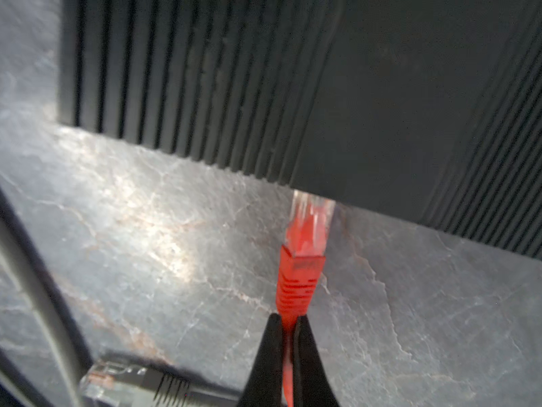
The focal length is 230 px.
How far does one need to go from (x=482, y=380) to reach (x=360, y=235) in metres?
0.127

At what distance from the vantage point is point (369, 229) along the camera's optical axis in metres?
0.093

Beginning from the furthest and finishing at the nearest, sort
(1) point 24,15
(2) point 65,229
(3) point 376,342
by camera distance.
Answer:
(3) point 376,342, (2) point 65,229, (1) point 24,15

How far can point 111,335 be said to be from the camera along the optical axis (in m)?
0.104

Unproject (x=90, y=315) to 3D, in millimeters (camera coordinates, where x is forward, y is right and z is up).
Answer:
(100, -74, -43)

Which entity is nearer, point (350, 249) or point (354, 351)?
point (350, 249)

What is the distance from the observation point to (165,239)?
0.295 ft

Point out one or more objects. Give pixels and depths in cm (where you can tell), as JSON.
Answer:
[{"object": "ribbed black switch", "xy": [379, 105]}, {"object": "red plug", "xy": [303, 268], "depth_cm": 7.4}]

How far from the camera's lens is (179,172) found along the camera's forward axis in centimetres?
8.2

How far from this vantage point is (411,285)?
104 millimetres

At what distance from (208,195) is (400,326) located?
0.358ft

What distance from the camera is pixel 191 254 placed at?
9.3 centimetres

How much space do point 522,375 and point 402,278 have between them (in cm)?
11.6

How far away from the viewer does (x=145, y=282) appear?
0.315ft

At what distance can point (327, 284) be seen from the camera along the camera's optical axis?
0.101 metres

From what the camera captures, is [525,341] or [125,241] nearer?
[125,241]

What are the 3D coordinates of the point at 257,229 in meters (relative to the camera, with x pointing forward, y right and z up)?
(0.090, -0.005, -0.009)
